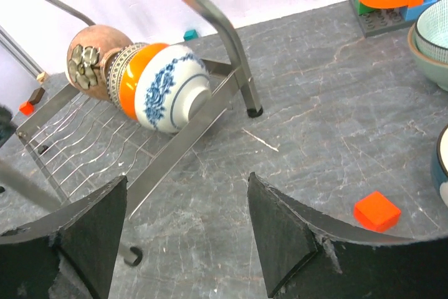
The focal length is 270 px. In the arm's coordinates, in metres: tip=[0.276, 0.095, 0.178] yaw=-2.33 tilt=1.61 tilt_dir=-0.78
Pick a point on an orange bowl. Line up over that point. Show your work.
Orange bowl: at (137, 65)
Going straight down, the gripper lands at: (255, 272)
Gap right in the image ≈ -0.078 m
Gap up in the image ≈ 0.207 m
Image right, in the arm's axes = (cos(yaw), sin(yaw)) = (cos(-2.33), sin(-2.33)) = (-0.688, -0.725)
Image up, in the arm's axes = (-sin(yaw), cos(yaw)) = (0.725, -0.688)
Move = gap right * image right + gap up * image up = -0.078 * (-0.688, -0.725) + 0.207 * (0.725, -0.688) = (0.204, -0.086) m
Target = tip + move = (0.276, 0.095) + (0.204, -0.086) = (0.480, 0.009) m
Distance to move = sqrt(0.204^2 + (-0.086)^2) = 0.221 m
Lined up before moving (within 0.02 m)? 0.221 >= 0.02, so no
